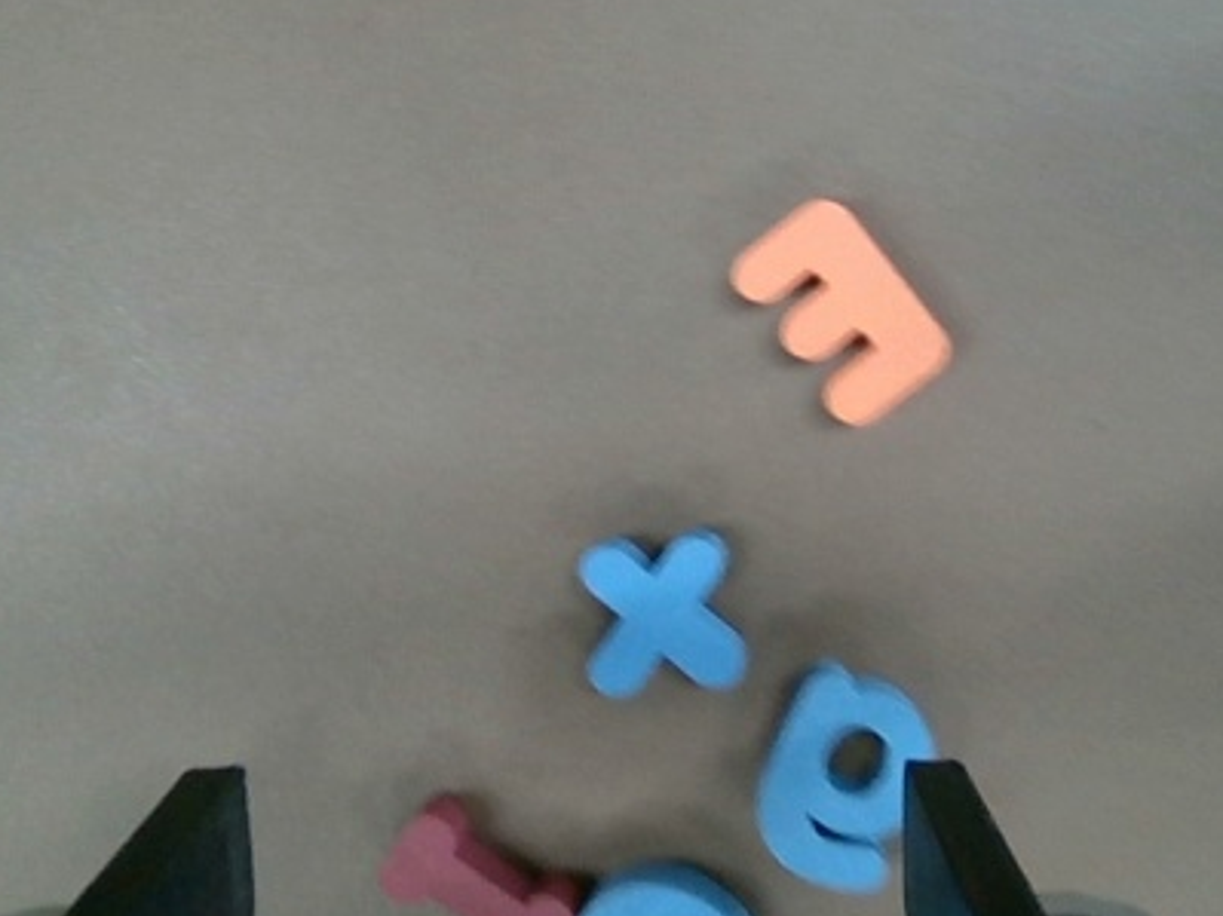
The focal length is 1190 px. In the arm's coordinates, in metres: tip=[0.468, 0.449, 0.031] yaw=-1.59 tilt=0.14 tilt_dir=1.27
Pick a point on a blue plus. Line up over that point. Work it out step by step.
Blue plus: pixel (663, 611)
Where the gripper would land: (614, 702)
Gap right in the picture ≈ 0.009 m
Gap up in the picture ≈ 0.018 m
Picture right, in the arm's axes = (cos(yaw), sin(yaw)) = (cos(-1.59), sin(-1.59)) = (-0.019, -1.000)
Picture up, in the arm's axes = (-sin(yaw), cos(yaw)) = (1.000, -0.019)
Move = gap right × picture right + gap up × picture up = 0.009 × (-0.019, -1.000) + 0.018 × (1.000, -0.019) = (0.018, -0.009) m
Target = tip + move = (0.468, 0.449) + (0.018, -0.009) = (0.486, 0.440) m
Distance to move = √(0.018² + (-0.009)²) = 0.02012 m
Lined up to begin with (within 0.02 m)? 0.02012 ≥ 0.02, so no
